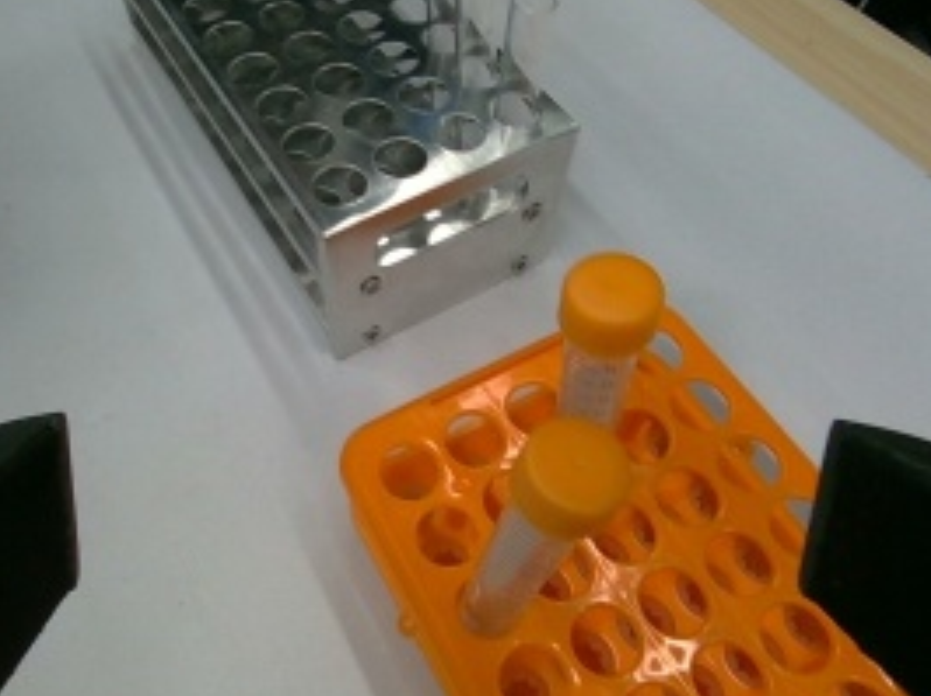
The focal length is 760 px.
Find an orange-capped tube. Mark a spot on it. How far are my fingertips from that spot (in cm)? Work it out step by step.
Where the fingertips would meet: pixel (419, 440), depth ~ 11.2 cm
Orange-capped tube: pixel (610, 309), depth ~ 15.4 cm
Ahead = object depth - fingertip depth = 15.4 - 11.2 = 4.2 cm
Right of the fingertips ~ 4.2 cm
Down from the fingertips ~ -2.3 cm
Straight-line distance = sqrt(ahead**2 + right**2 + down**2) = sqrt(4.2**2 + 4.2**2 + (-2.3)**2) = 6.4 cm
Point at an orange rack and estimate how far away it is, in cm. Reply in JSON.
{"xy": [677, 687], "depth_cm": 19.4}
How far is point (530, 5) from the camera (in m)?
0.239
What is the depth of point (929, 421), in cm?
28.0
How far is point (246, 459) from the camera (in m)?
0.286
